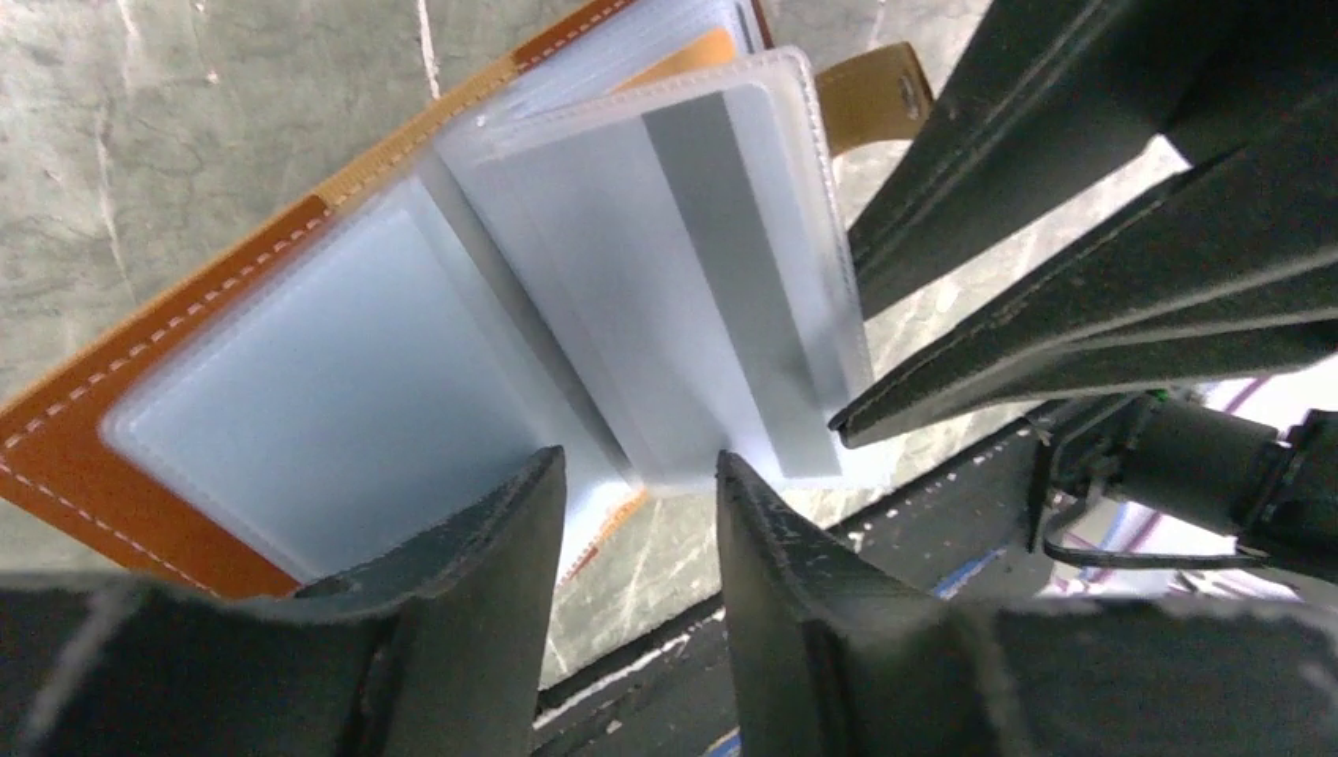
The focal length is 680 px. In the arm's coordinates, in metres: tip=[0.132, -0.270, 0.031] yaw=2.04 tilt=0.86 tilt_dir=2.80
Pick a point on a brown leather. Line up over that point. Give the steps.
Brown leather: pixel (876, 98)
Going straight down, the gripper lands at: (639, 462)
Offset right in the image ≈ 0.055 m
Offset up in the image ≈ 0.076 m
Image right, in the arm's axes = (cos(yaw), sin(yaw)) = (cos(2.04), sin(2.04)) = (-0.452, 0.892)
Image up, in the arm's axes = (-sin(yaw), cos(yaw)) = (-0.892, -0.452)
Move = offset right * image right + offset up * image up = 0.055 * (-0.452, 0.892) + 0.076 * (-0.892, -0.452) = (-0.093, 0.015) m
Goal = tip + move = (0.132, -0.270) + (-0.093, 0.015) = (0.039, -0.255) m
Distance to move = sqrt((-0.093)^2 + 0.015^2) = 0.094 m
Already lined up (within 0.02 m)? 0.094 >= 0.02, so no
